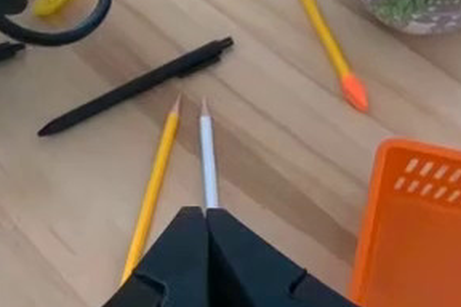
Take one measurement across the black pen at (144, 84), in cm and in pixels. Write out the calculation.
Actual span ≈ 14.5 cm
Endpoints: (38, 134), (233, 43)
Span in the image = √((233 - 38)² + (134 - 43)²) = 215 px
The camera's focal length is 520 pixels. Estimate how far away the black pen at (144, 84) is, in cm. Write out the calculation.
Distance = focal length × actual span / span in the image = 520 × 14.5 / 215 = 35.1 cm
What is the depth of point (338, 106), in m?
0.324
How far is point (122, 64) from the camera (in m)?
0.364
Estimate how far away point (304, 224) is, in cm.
30.6
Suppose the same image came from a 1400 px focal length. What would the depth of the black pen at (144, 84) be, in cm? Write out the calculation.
Distance = focal length × actual span / span in the image = 1400 × 14.5 / 215 = 94.4 cm
